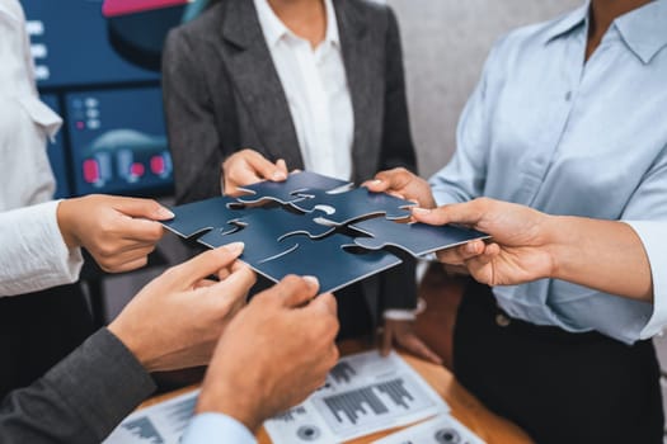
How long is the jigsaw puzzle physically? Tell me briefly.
Measured along its longest side, the jigsaw puzzle is about 35.3 centimetres.

